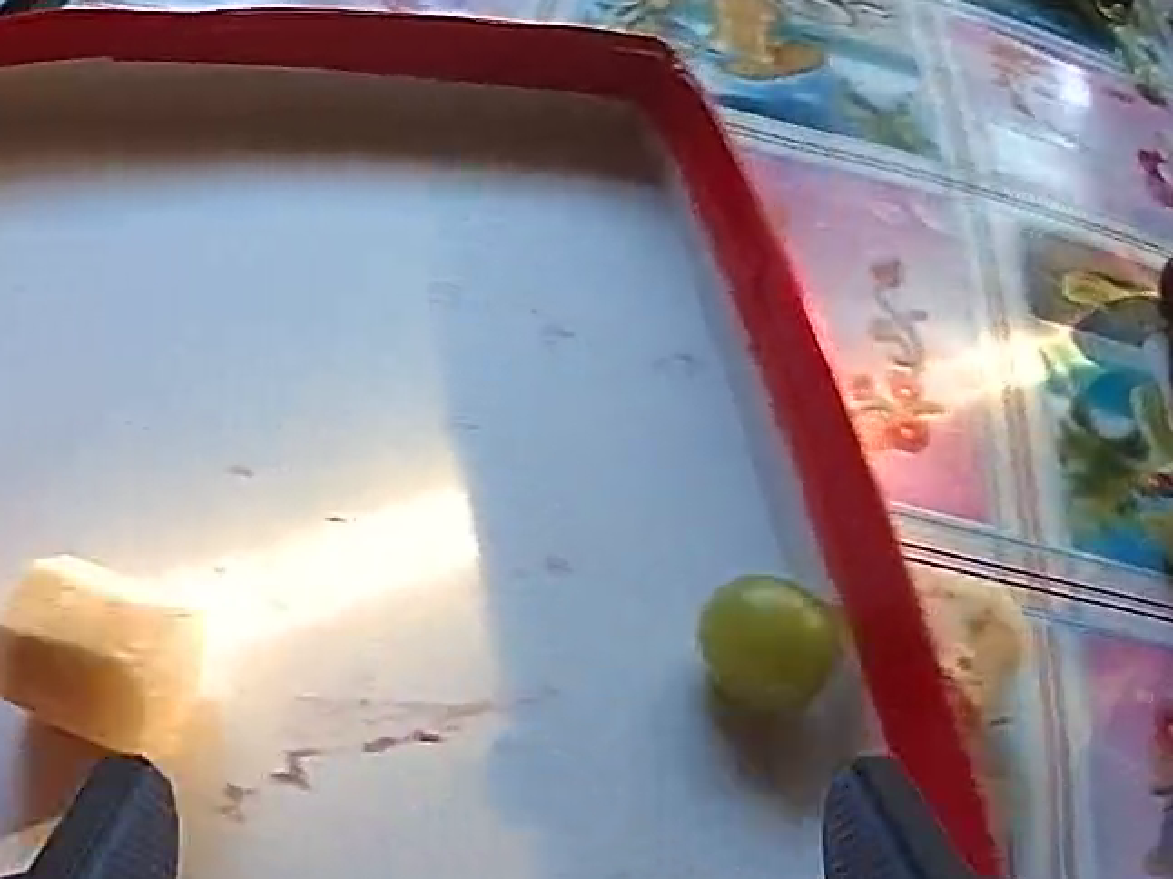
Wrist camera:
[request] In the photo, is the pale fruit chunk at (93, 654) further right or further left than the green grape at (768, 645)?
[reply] Left.
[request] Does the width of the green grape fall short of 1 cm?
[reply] Nope.
